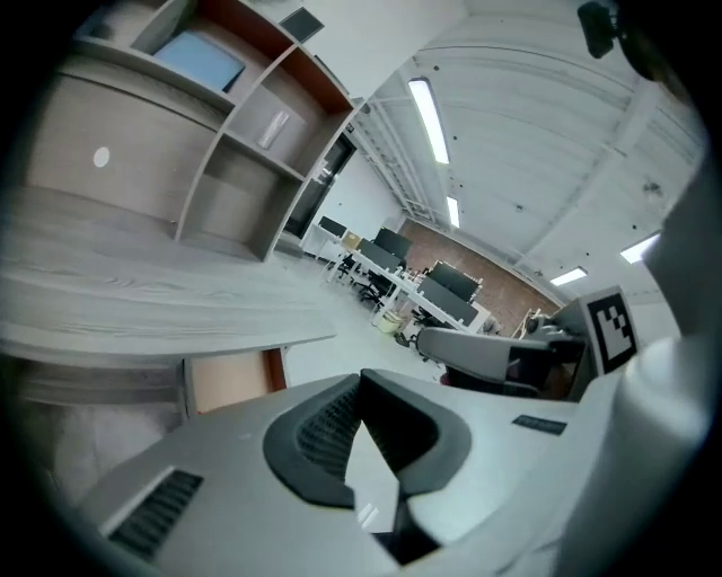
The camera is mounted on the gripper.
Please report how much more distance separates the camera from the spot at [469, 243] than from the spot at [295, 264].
roughly 4.0 ft

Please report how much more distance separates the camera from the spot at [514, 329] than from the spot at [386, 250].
roughly 2.6 ft

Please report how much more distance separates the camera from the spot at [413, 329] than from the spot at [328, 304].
roughly 3.2 ft

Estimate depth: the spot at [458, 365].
roughly 0.4 ft

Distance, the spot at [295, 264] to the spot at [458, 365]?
roughly 10.1 ft

